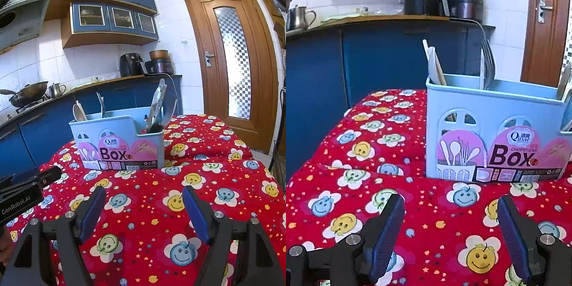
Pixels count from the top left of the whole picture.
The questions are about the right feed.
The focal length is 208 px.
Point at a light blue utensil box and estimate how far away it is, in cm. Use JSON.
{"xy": [501, 130], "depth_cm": 20.7}
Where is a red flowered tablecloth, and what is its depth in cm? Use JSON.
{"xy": [434, 228], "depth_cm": 18.4}
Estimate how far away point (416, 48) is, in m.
0.864
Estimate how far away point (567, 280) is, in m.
0.051
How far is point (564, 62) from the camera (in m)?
1.264
